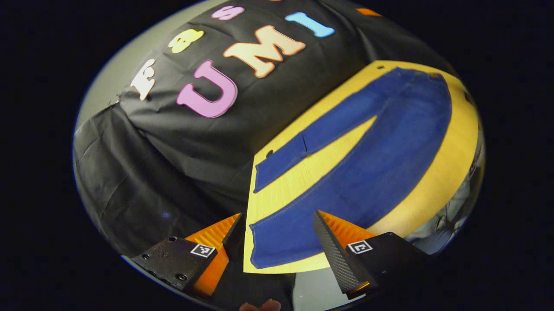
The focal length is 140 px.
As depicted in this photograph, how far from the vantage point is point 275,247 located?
283mm

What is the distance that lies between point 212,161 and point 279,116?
1.514 feet

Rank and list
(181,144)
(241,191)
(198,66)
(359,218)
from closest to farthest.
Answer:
1. (359,218)
2. (198,66)
3. (181,144)
4. (241,191)

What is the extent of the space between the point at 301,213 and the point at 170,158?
0.79 metres

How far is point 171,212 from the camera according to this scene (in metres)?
0.53

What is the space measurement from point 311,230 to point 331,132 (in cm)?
36.1

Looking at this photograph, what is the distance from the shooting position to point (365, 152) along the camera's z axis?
0.960ft

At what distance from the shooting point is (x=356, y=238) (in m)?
0.07

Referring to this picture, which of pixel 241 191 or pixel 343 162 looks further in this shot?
pixel 241 191

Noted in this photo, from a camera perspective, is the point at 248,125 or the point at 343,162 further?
the point at 248,125

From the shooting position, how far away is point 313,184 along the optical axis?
1.194ft

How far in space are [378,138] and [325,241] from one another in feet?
1.05

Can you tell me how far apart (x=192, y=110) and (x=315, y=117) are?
606mm

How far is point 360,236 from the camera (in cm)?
7.2

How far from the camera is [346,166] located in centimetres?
31.3

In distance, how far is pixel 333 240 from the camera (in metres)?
0.07

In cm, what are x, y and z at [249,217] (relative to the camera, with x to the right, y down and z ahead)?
(-10.4, 25.9, 47.1)

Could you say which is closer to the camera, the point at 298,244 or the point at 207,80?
the point at 298,244

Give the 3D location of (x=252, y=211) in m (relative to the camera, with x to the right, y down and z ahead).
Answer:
(-0.092, 0.235, 0.489)

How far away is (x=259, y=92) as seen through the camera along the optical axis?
56.4 centimetres

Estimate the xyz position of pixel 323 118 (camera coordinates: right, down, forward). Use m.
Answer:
(0.205, -0.198, 0.563)

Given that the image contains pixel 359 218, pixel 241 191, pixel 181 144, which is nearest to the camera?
pixel 359 218

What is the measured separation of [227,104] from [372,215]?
0.69 m
